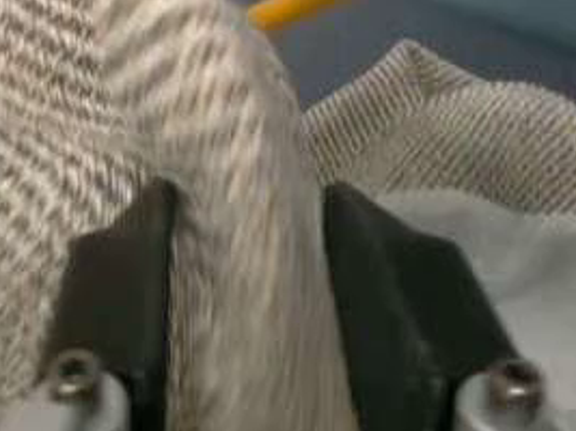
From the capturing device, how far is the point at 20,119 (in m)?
0.136

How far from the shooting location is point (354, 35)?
2.005 ft

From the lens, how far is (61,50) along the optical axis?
0.135m

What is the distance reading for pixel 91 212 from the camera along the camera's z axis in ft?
0.441

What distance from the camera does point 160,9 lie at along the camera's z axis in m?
0.129
